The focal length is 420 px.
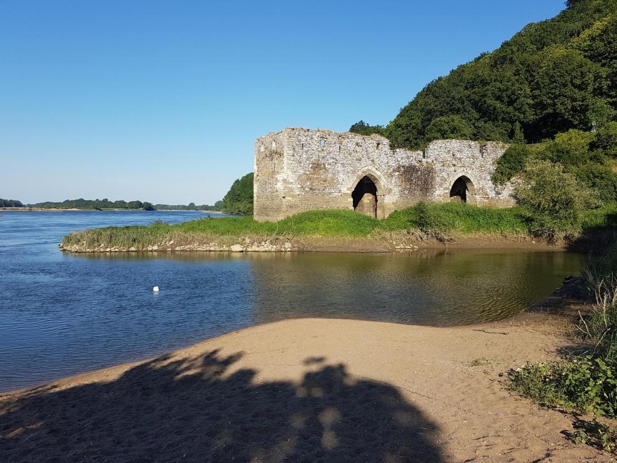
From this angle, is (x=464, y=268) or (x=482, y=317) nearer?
(x=482, y=317)

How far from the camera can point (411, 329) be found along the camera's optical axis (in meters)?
8.25

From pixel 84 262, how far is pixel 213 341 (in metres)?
13.6

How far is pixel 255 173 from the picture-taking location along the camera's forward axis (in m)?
26.0

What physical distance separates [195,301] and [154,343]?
133 inches

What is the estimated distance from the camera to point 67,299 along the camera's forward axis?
1170 cm

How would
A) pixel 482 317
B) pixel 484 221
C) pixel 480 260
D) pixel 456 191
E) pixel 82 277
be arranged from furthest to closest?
pixel 456 191, pixel 484 221, pixel 480 260, pixel 82 277, pixel 482 317

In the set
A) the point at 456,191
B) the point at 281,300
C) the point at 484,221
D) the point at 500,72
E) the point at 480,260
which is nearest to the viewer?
the point at 281,300

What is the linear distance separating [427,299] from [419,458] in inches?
324

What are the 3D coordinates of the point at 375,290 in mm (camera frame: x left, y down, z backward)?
(-2001, 1746, -12582)

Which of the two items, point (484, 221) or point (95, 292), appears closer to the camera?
point (95, 292)

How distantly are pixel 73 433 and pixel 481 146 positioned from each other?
89.4 ft

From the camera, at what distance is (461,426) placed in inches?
162

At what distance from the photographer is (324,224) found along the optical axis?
22.2m

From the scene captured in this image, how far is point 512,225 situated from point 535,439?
22178mm

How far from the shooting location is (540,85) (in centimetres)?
3137

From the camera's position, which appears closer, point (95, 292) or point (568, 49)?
point (95, 292)

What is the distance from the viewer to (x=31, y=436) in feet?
14.2

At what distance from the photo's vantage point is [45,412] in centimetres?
507

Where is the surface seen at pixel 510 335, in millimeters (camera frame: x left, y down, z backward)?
(-3581, 1847, -7451)

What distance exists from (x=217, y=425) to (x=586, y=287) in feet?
28.6

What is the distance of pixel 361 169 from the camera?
79.7 ft

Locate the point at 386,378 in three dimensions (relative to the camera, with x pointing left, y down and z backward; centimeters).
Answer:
(-104, 194, -556)
